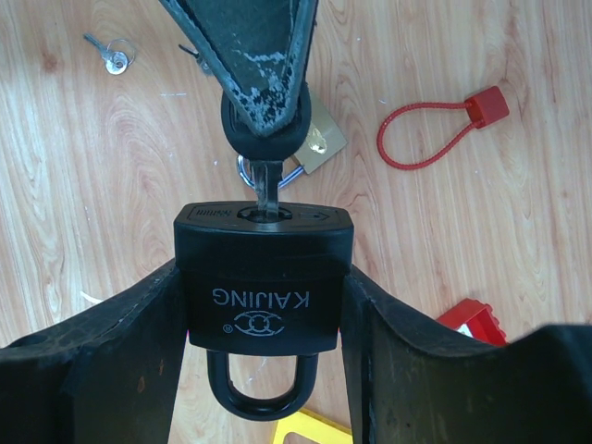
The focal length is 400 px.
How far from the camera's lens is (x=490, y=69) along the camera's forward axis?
421 mm

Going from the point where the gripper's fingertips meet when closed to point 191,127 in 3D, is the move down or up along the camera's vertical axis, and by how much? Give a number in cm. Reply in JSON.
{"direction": "up", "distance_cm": 10.3}

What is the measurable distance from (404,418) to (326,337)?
0.068m

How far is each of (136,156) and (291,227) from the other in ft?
0.898

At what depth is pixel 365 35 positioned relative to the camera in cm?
38.9

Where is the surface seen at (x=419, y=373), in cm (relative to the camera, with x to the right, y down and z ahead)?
(1.8, 2.2, 5.8)

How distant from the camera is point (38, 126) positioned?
32.8cm

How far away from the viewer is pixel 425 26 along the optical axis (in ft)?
1.321

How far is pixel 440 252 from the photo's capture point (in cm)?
41.9

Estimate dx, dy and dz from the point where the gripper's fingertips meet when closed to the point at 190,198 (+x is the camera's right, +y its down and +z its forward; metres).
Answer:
(-0.085, -0.039, 0.211)

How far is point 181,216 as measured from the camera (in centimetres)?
12.5

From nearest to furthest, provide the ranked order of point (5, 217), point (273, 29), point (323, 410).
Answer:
1. point (273, 29)
2. point (5, 217)
3. point (323, 410)

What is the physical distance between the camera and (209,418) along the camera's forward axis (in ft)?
1.225

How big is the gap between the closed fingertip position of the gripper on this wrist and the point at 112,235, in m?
0.248

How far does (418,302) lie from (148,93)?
13.10 inches

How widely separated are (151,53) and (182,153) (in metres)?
0.092

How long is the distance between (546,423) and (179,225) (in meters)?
0.103

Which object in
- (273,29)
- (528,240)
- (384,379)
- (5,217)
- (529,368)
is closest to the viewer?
(529,368)

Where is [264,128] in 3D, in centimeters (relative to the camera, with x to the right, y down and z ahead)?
(-0.9, -2.7, 11.3)

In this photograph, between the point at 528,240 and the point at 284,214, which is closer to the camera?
the point at 284,214

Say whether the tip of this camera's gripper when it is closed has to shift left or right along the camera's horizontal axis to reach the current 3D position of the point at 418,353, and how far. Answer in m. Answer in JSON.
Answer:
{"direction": "right", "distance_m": 0.031}

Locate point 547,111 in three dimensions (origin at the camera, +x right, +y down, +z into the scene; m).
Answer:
(0.273, -0.120, 0.439)

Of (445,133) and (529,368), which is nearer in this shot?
(529,368)

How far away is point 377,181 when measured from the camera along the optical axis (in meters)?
0.399

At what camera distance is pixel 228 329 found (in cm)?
13.0

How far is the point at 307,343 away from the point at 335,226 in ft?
0.137
